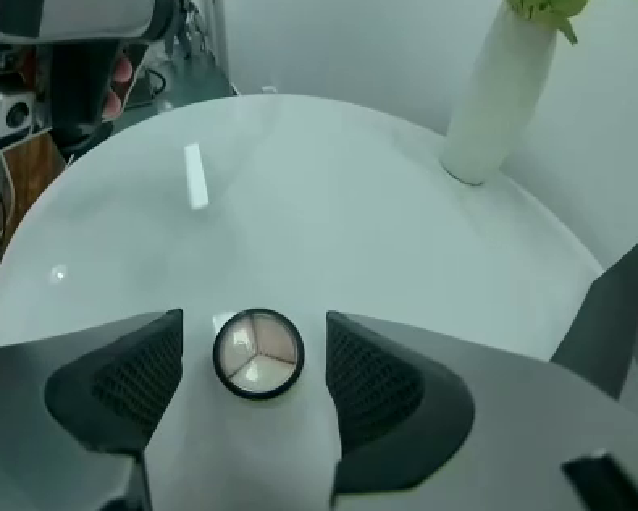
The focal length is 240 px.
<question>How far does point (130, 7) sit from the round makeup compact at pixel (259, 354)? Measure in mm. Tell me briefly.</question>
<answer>176mm</answer>
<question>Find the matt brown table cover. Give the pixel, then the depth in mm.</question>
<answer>I can't tell, because I don't see any matt brown table cover.</answer>
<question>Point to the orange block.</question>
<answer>There isn't an orange block in this view.</answer>
